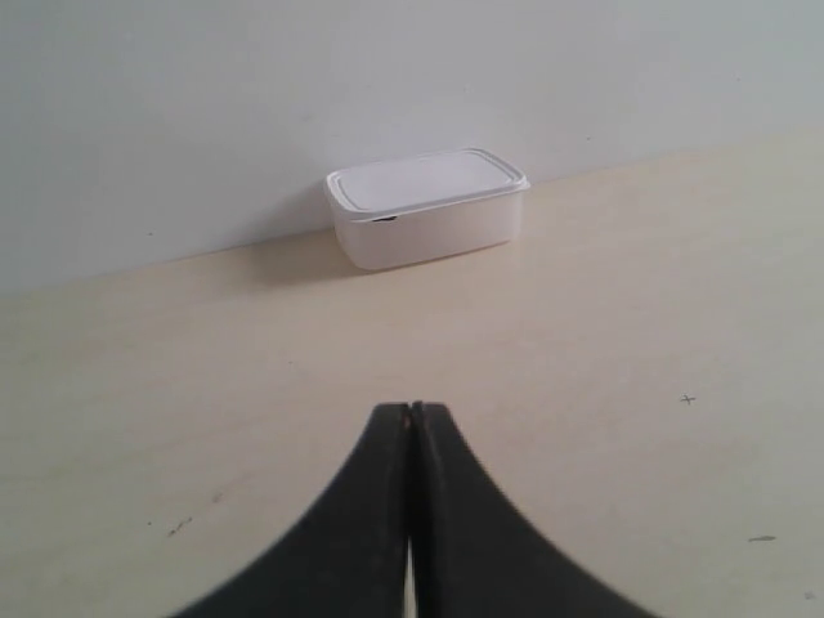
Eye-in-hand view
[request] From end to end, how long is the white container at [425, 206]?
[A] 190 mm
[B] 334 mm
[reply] A
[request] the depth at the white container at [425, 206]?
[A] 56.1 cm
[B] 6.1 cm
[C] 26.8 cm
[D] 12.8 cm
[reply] A
